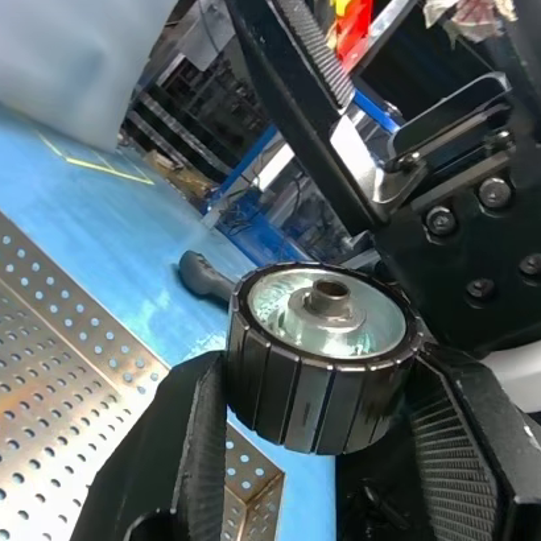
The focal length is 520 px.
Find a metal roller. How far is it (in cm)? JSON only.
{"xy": [325, 341], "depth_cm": 8.8}
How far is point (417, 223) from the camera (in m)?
0.103
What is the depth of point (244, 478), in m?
0.357
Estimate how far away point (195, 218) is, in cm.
117.0
